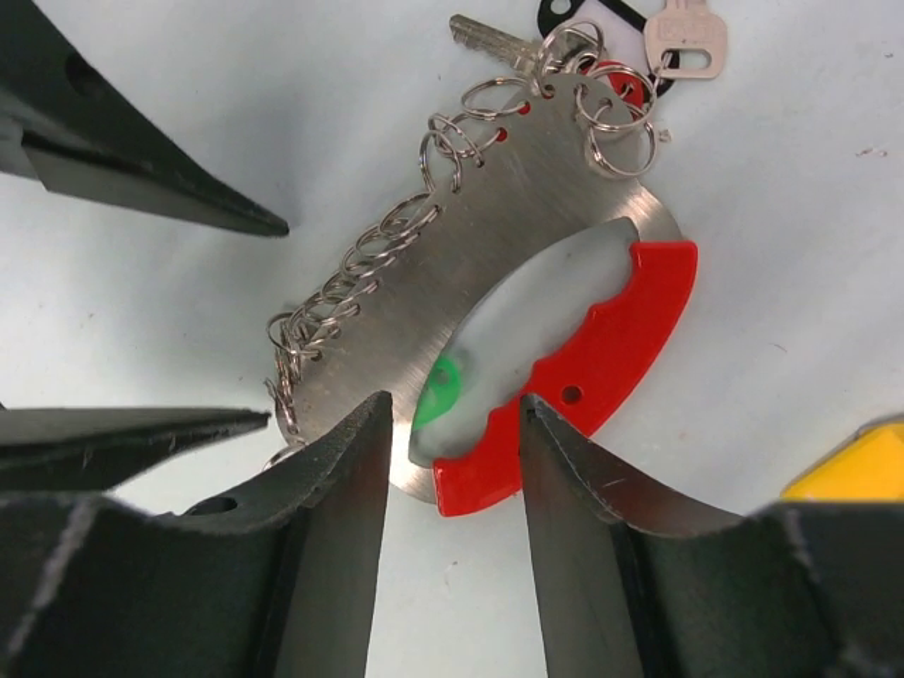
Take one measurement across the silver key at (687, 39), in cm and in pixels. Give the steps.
Real span ≈ 2.4 cm
Endpoints: (644, 39), (726, 39)
Span in pixels = 726 - 644 = 82 px
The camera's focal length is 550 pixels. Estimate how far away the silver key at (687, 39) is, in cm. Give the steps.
Distance = focal length × real span / span in pixels = 550 × 2.4 / 82 = 16.1 cm
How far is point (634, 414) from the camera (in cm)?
17.8
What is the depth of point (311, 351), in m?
0.197
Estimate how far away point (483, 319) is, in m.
0.185
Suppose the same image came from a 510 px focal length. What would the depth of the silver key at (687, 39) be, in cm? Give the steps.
Distance = focal length × real span / span in pixels = 510 × 2.4 / 82 = 14.9 cm
